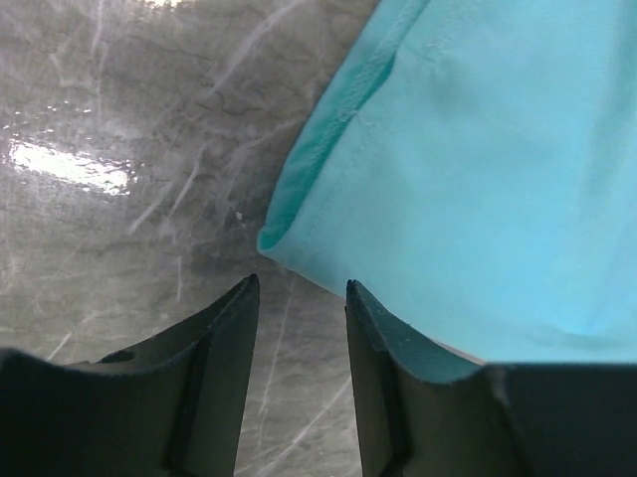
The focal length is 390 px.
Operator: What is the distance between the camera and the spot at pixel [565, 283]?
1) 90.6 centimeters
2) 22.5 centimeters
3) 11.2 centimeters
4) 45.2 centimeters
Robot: 2)
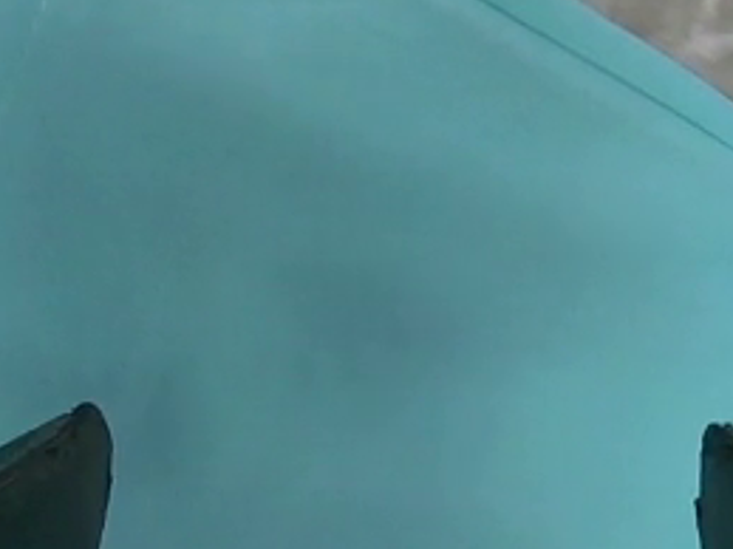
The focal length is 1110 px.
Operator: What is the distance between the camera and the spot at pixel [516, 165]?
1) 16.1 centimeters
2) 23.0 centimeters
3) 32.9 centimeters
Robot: 2)
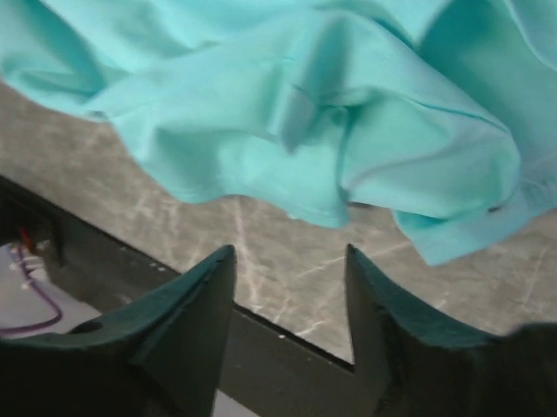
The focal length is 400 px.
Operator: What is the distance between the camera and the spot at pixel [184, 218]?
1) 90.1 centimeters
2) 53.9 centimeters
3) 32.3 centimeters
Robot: 3)
